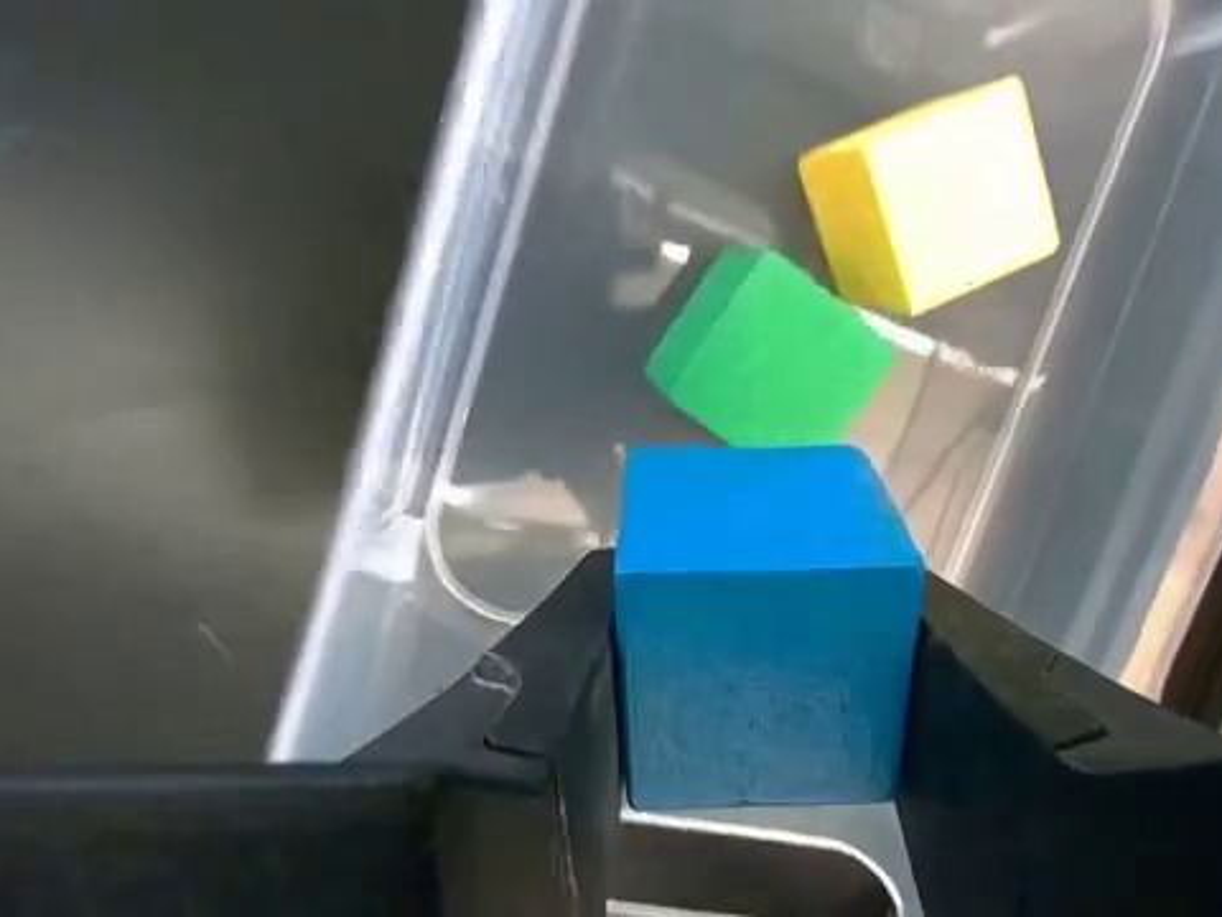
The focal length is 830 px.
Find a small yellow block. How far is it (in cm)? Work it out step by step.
Location: (927, 189)
Edges: (823, 241), (1043, 168)
Span in the image = sqrt((1043 - 823)^2 + (241 - 168)^2) = 232 px
Real span: about 4.3 cm
Depth = focal length * real span / span in the image = 830 * 4.3 / 232 = 15.4 cm
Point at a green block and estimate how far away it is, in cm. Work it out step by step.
Location: (770, 365)
Edges: (716, 435), (822, 288)
Span in the image = sqrt((822 - 716)^2 + (435 - 288)^2) = 181 px
Real span: about 3.3 cm
Depth = focal length * real span / span in the image = 830 * 3.3 / 181 = 15.1 cm
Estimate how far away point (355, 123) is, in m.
0.168
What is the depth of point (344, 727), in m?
0.193
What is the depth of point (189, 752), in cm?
18.5
